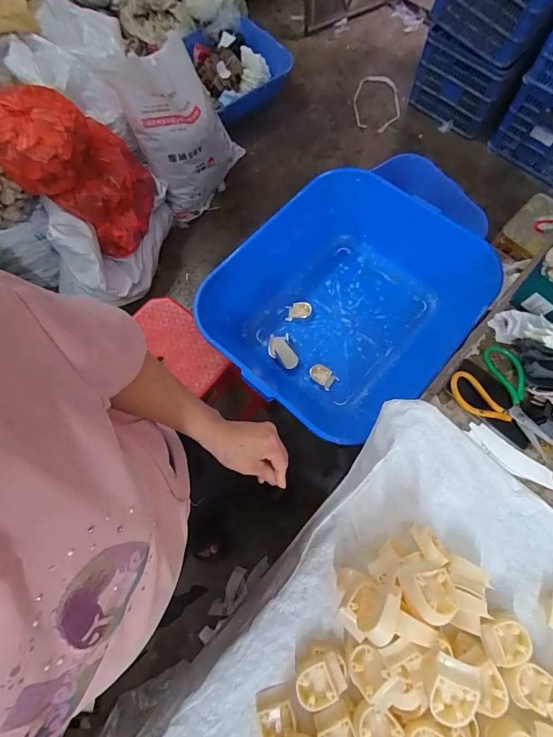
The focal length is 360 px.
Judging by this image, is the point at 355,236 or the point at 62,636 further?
the point at 355,236

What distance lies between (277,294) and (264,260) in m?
0.101

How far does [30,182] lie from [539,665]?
1632 mm

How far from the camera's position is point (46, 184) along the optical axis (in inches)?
45.36

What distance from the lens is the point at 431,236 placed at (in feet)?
2.936

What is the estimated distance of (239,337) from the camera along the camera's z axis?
91.4 centimetres

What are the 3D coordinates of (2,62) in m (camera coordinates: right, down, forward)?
(-0.958, -1.079, 1.299)

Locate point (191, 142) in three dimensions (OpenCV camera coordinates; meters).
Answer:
(-0.308, -0.841, 1.330)

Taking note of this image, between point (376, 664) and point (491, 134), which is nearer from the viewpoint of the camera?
point (376, 664)

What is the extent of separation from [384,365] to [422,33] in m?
2.335

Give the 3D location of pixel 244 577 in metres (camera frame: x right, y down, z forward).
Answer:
(-0.098, 0.672, 1.173)

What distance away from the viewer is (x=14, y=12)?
1.254 meters

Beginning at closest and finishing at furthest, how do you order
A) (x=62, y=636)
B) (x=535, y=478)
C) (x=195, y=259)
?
(x=62, y=636) < (x=535, y=478) < (x=195, y=259)

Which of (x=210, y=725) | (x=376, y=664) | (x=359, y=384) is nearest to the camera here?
(x=376, y=664)

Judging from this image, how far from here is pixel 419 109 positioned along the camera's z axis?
1.829m

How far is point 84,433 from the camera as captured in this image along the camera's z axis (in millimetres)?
230

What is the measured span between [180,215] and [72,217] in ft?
1.476

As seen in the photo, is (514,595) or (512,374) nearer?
(514,595)

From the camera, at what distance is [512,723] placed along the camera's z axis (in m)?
0.444

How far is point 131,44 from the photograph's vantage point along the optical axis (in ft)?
5.407

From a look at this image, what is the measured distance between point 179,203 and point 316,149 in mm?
737

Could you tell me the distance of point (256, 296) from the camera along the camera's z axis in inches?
36.93

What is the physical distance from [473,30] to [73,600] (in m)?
2.238
